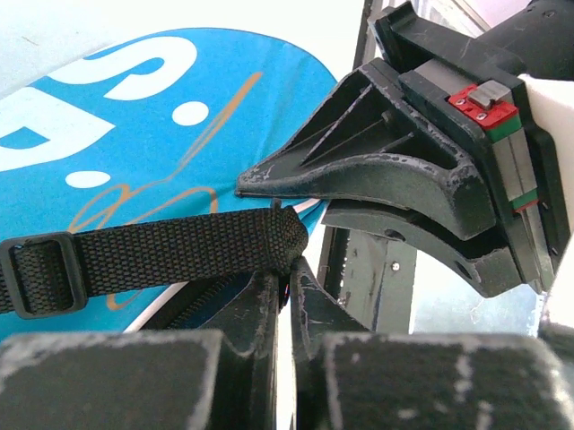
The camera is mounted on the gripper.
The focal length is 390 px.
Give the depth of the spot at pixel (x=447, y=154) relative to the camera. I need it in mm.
Roughly 102 millimetres from the viewpoint.
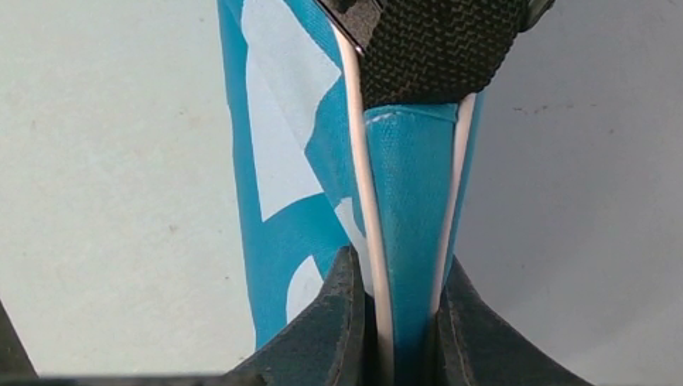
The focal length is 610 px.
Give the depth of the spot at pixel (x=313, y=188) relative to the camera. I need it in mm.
Roughly 169 millimetres from the viewpoint.
